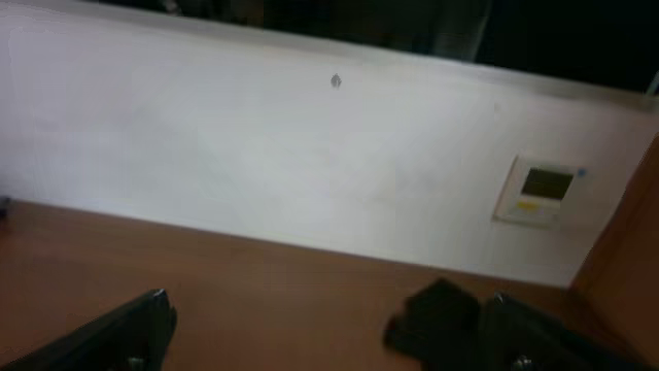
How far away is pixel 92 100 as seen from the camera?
1.933ft

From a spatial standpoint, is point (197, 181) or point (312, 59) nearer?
point (312, 59)

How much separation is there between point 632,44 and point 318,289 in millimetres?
689

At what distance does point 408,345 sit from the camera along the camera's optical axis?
481mm

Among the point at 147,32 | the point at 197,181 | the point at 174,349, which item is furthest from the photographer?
the point at 197,181

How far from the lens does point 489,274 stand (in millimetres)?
693

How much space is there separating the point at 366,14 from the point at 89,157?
0.577 metres

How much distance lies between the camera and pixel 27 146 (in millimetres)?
631

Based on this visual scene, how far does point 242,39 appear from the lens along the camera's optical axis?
1.770 feet

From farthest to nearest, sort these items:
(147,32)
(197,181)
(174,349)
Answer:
1. (197,181)
2. (147,32)
3. (174,349)

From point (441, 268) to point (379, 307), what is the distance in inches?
7.98

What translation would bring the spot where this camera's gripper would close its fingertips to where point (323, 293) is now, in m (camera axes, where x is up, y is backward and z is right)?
(-0.151, -0.474, -0.004)

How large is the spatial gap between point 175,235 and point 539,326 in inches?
26.81

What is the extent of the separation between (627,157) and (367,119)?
46.2 centimetres

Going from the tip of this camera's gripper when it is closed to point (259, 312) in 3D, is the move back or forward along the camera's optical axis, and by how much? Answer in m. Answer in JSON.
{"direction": "forward", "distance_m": 0.414}

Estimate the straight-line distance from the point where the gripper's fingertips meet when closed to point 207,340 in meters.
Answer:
0.428

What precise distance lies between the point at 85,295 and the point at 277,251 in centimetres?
31.0

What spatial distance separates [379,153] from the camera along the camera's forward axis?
1.969ft

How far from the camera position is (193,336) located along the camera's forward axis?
451 mm

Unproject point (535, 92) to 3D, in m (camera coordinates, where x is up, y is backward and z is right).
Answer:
(0.152, -0.547, 0.346)

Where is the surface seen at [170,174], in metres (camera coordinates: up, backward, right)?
(0.018, -0.638, -0.299)

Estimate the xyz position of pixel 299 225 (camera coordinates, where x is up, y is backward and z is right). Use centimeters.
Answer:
(-8.2, -66.9, -5.5)

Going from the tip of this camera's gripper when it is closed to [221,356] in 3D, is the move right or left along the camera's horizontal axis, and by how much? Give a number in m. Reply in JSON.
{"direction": "left", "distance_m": 0.136}

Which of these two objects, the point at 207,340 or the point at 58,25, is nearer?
the point at 207,340

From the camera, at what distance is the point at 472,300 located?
58.3cm

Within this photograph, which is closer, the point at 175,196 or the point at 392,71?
the point at 392,71

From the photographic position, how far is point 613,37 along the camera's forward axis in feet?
1.874
